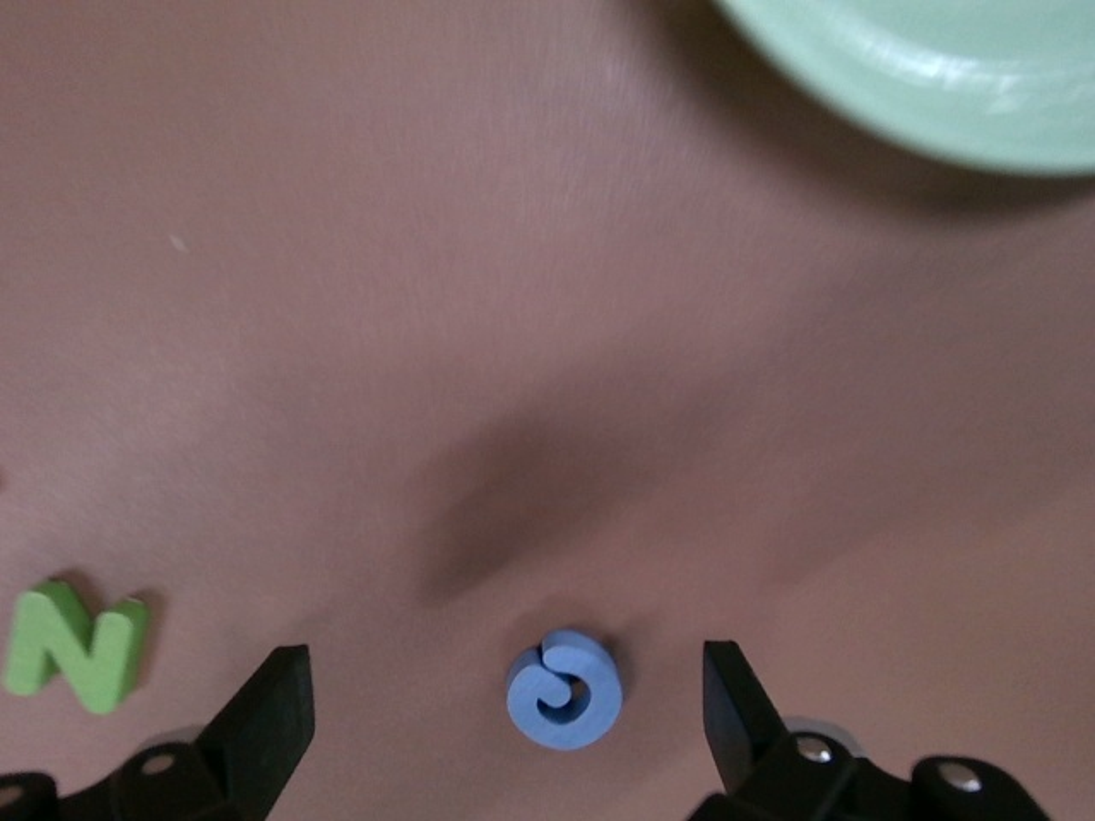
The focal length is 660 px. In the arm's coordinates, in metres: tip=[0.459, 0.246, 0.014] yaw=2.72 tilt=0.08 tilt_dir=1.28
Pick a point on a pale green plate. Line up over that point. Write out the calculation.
Pale green plate: at (982, 84)
Spot straight below the gripper: (510, 611)
Offset right in the picture: about 0.114 m
Offset up in the picture: about 0.134 m
Picture right, in the arm's axes = (cos(yaw), sin(yaw)) = (cos(2.72), sin(2.72)) = (-0.912, 0.409)
Picture up, in the arm's axes = (-sin(yaw), cos(yaw)) = (-0.409, -0.912)
Move = offset right * picture right + offset up * picture up = 0.114 * (-0.912, 0.409) + 0.134 * (-0.409, -0.912) = (-0.159, -0.076) m
Target = tip + move = (0.459, 0.246) + (-0.159, -0.076) = (0.300, 0.170) m
Length of the move = sqrt((-0.159)^2 + (-0.076)^2) = 0.176 m
Lined up to begin with (within 0.02 m)? 0.176 >= 0.02, so no
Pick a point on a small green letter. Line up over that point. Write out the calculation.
Small green letter: at (55, 633)
Spot straight below the gripper: (510, 611)
Offset right in the picture: about -0.121 m
Offset up in the picture: about 0.001 m
Picture right, in the arm's axes = (cos(yaw), sin(yaw)) = (cos(2.72), sin(2.72)) = (-0.912, 0.409)
Picture up, in the arm's axes = (-sin(yaw), cos(yaw)) = (-0.409, -0.912)
Move = offset right * picture right + offset up * picture up = -0.121 * (-0.912, 0.409) + 0.001 * (-0.409, -0.912) = (0.110, -0.050) m
Target = tip + move = (0.459, 0.246) + (0.110, -0.050) = (0.569, 0.196) m
Length of the move = sqrt(0.110^2 + (-0.050)^2) = 0.121 m
Lined up to begin with (within 0.02 m)? 0.121 >= 0.02, so no
